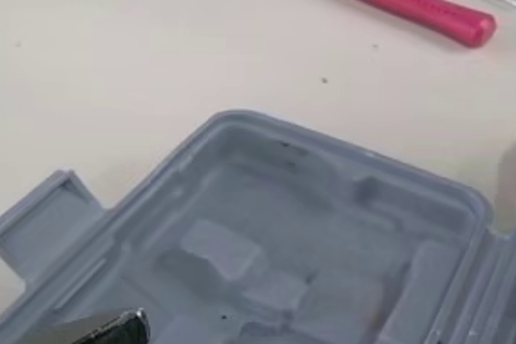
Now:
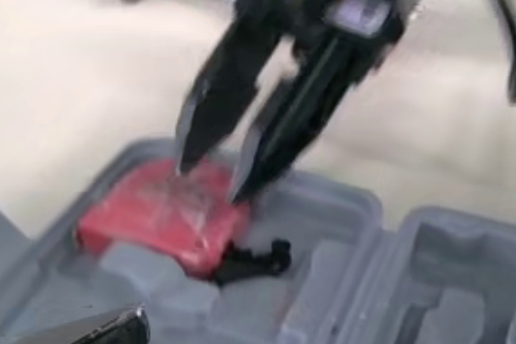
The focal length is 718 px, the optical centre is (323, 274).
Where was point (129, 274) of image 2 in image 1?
[210, 258]
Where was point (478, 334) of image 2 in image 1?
out of view
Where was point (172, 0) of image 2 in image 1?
out of view
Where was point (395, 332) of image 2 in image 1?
out of view
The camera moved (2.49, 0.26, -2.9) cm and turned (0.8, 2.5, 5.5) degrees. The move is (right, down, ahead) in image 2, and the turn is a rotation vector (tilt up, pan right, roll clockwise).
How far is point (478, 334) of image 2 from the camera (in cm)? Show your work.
Match in image 1: out of view, so can't triangulate
Depth by eye ≈ 26.2 cm
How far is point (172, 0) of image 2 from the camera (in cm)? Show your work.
Match in image 1: out of view, so can't triangulate
Depth by eye ≈ 46.6 cm
